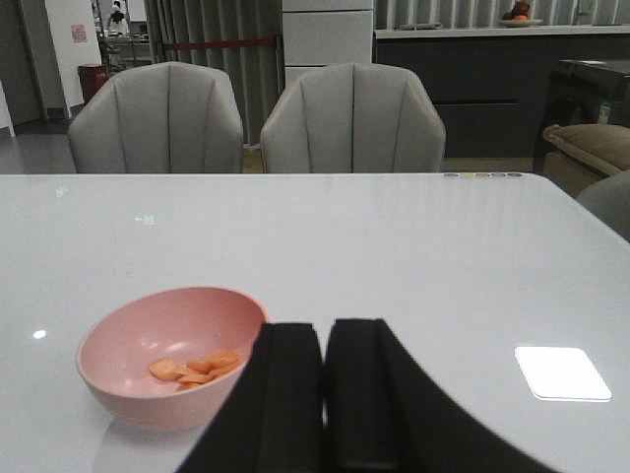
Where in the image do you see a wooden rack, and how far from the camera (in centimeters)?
I can't tell, because I don't see any wooden rack.
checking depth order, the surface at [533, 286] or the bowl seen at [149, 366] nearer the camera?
the bowl seen at [149, 366]
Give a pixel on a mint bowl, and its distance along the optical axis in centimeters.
I don't see the mint bowl anywhere in the frame.
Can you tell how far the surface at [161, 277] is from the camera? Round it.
55cm
